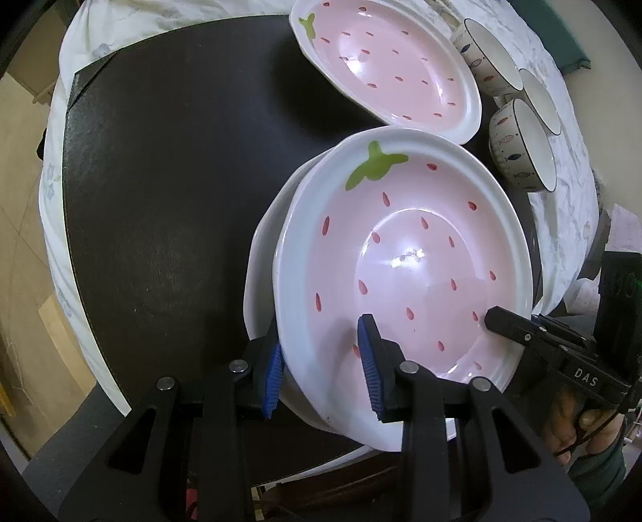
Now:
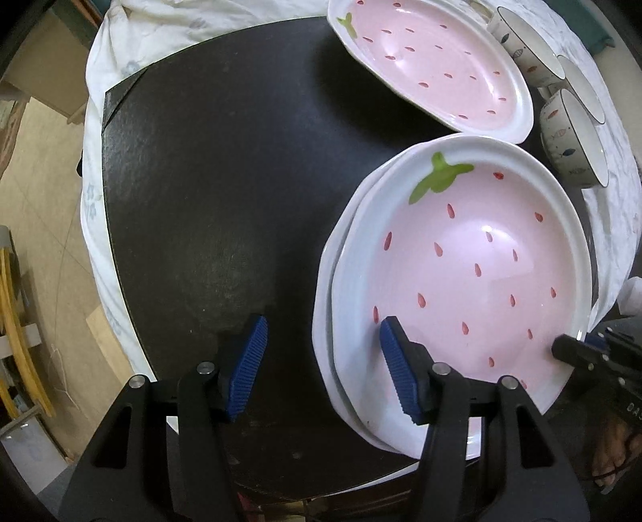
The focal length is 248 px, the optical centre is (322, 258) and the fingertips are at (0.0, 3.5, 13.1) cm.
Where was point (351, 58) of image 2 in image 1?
[303, 56]
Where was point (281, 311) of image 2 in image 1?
[217, 293]
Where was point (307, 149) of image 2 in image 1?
[253, 142]
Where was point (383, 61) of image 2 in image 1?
[336, 61]
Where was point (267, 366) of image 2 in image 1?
[204, 346]
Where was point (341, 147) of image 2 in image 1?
[284, 141]
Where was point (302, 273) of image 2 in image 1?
[239, 257]
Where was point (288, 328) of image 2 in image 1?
[223, 309]
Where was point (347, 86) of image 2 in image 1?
[297, 84]
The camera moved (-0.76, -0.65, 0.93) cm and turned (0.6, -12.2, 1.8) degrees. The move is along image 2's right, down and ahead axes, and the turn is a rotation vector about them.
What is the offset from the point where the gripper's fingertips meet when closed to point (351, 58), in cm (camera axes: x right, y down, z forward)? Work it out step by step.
Same point in image 1: (303, 56)
Lens distortion: too large to triangulate
Estimated depth ≈ 14.0 cm
Right of the camera ≈ 2.1 cm
Down from the camera ≈ -15.0 cm
Offset = (right, down, depth) - fingertips = (2.1, -15.0, 14.0) - (0.0, 3.5, 13.1) = (2.1, -18.5, 0.9) cm
Is that point where the fingertips would close? no
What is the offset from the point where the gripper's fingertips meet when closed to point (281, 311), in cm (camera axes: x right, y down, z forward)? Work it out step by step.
Same point in image 1: (217, 293)
Lens distortion: small
Corrected for the turn = (217, 293) rotated by (-0.6, 12.2, -1.8) degrees = (276, 296)
Disparity in y = 296 - 311 = -15 px
Pixels from centre = 296 - 258 = 38 px
Depth = (focal length · move down - pixels from centre · move ahead) / disparity = (248 · (-0.65) - 38 · 0.93) / (-15) = (-161.2 - 35.34) / (-15) = -196.54 / (-15) = 13.1 cm
Right of the camera = (x - centre x) · depth / focal length = (281 - 322) · 13.1 / 248 = -2.2 cm
Down from the camera = (y - centre y) · depth / focal length = (311 - 258) · 13.1 / 248 = 2.8 cm
Offset = (right, down, depth) - fingertips = (-2.2, 2.8, 13.1) - (0.0, 3.5, 13.1) = (-2.2, -0.7, 0.0) cm
Is that point where the fingertips would close? maybe
